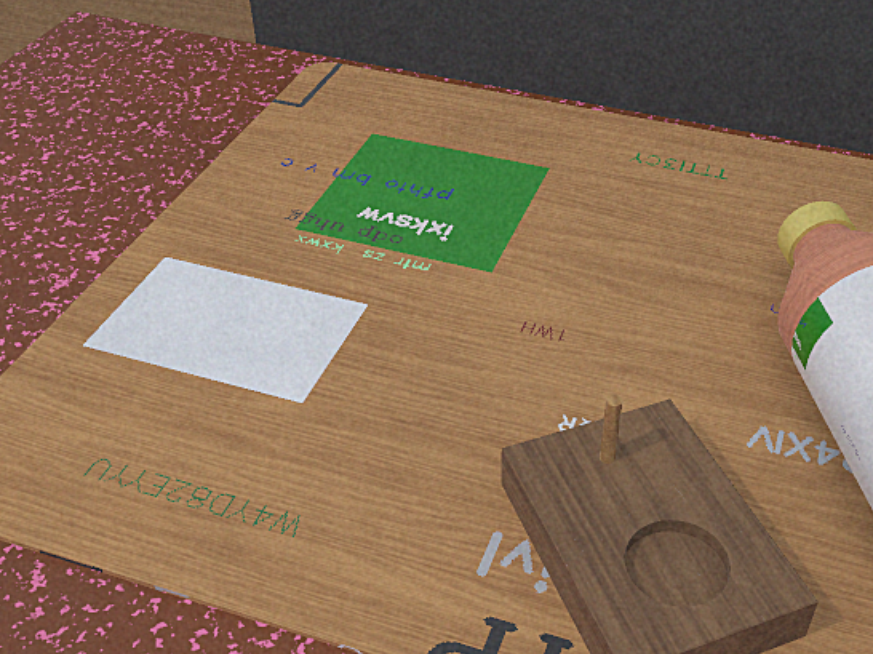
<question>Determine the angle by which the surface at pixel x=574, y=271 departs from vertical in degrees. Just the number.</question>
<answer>90</answer>
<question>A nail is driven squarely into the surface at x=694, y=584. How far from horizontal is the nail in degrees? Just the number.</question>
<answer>90</answer>
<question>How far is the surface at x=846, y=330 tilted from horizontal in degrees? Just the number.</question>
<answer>50</answer>
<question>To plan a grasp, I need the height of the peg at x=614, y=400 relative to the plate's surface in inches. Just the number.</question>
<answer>1.1</answer>
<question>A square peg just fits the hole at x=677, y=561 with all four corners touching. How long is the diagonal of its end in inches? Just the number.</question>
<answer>1.3</answer>
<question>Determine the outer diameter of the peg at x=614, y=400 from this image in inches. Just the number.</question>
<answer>0.2</answer>
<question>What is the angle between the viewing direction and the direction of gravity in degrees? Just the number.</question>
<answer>49</answer>
